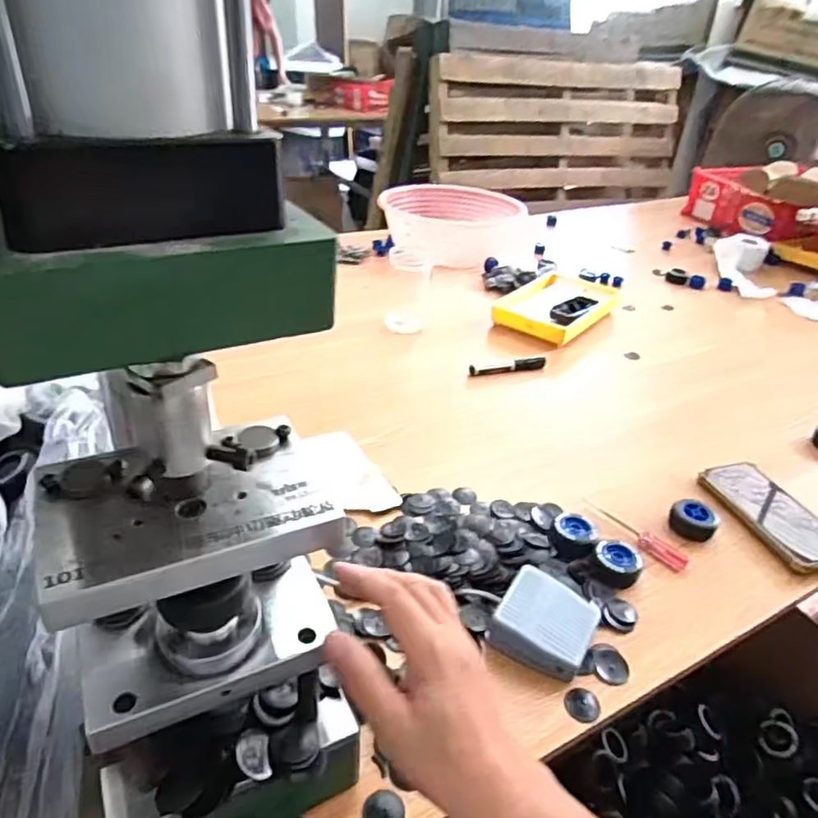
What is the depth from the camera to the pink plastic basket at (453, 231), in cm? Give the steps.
Opposite edges: (377, 204), (528, 212)
Real size across the line of sight ≈ 36.4 cm
Apparent size = √((528 − 377)² + (212 − 204)²) = 151 px
Focal length ≈ 610 px
Depth = focal length × real size / apparent size = 610 × 36.4 / 151 = 147.0 cm
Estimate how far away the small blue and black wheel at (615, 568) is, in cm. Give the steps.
Opposite edges: (594, 560), (642, 560)
Real size across the line of sight ≈ 5.0 cm
Apparent size = 642 − 594 = 48 px
Depth = focal length × real size / apparent size = 610 × 5.0 / 48 = 63.5 cm
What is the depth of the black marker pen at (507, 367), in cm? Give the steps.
Opposite edges: (468, 373), (546, 362)
Real size across the line of sight ≈ 12.9 cm
Apparent size = √((546 − 468)² + (373 − 362)²) = 79 px
Depth = focal length × real size / apparent size = 610 × 12.9 / 79 = 99.6 cm
